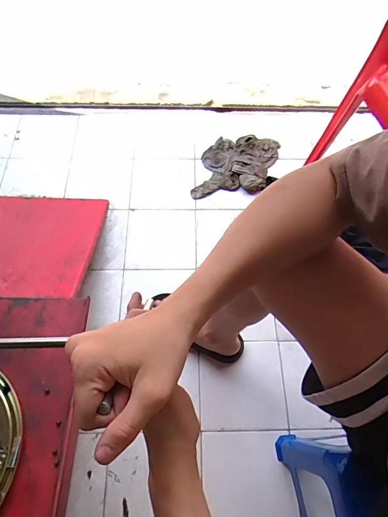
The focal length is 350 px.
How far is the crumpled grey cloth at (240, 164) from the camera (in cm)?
112.5
